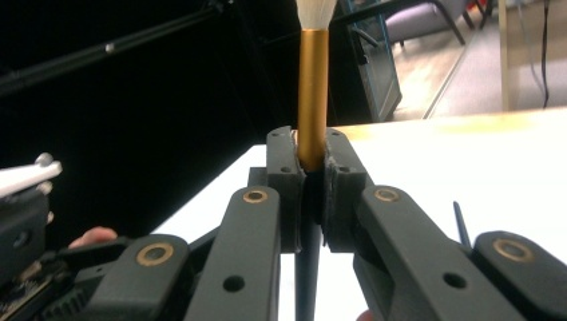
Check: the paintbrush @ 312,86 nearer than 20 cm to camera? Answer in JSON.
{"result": true}
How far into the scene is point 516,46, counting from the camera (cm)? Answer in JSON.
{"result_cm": 123.3}
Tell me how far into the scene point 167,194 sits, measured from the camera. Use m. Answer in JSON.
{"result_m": 1.205}
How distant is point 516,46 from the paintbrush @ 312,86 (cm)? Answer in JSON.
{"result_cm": 158.2}
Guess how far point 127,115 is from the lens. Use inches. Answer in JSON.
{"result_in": 43.0}
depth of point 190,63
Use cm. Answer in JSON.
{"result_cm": 127.6}
